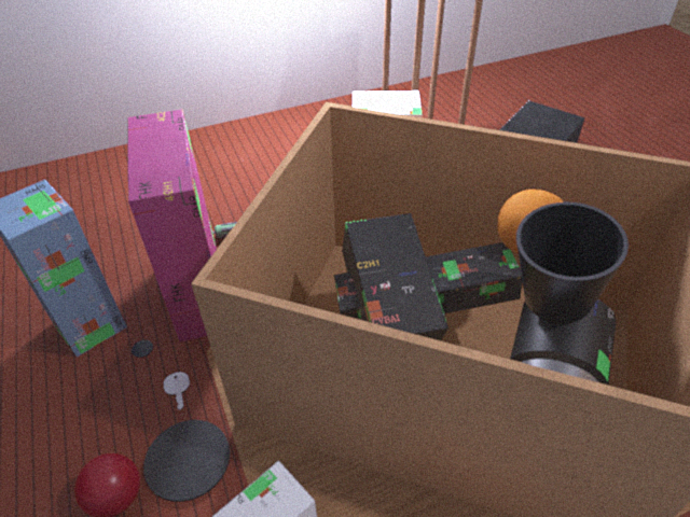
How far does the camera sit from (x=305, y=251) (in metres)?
0.677

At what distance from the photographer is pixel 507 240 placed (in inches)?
22.28

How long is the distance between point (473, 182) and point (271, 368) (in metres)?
0.318

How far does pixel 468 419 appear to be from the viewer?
448 millimetres

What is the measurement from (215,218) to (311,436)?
1.324 feet

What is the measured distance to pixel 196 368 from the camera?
2.151 ft

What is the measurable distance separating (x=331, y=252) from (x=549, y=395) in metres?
0.435

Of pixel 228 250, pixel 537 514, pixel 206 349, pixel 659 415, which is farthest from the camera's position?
pixel 206 349

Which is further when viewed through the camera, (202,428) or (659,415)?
(202,428)

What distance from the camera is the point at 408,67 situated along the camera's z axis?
44.03 inches

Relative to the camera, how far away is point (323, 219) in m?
0.717

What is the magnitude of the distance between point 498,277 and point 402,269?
9.7cm

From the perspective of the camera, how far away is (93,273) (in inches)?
24.59

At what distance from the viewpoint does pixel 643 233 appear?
61.7 centimetres

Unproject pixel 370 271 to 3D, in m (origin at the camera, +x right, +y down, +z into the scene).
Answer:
(0.025, 0.013, 0.553)

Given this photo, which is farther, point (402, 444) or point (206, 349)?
point (206, 349)

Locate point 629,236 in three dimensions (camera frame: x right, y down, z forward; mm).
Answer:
(314, -24, 626)

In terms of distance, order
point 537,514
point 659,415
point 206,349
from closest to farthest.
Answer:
point 659,415 < point 537,514 < point 206,349

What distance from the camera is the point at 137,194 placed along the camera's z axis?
53.7 cm

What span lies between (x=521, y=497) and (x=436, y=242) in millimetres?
326

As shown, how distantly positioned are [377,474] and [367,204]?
327mm

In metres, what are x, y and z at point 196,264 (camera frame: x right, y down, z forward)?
(-0.159, 0.006, 0.606)

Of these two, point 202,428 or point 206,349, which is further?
point 206,349
